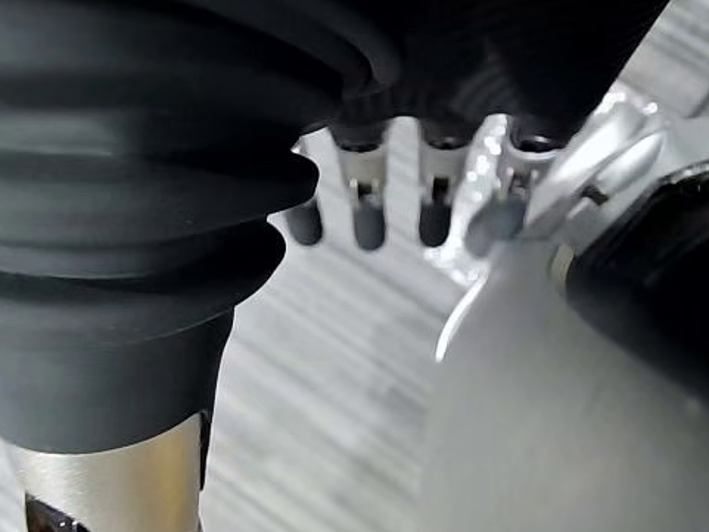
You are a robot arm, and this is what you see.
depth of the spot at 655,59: 48 cm.
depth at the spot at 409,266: 58 cm.
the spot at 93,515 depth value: 7 cm.
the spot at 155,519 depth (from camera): 7 cm.
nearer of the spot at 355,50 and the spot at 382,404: The spot at 355,50.
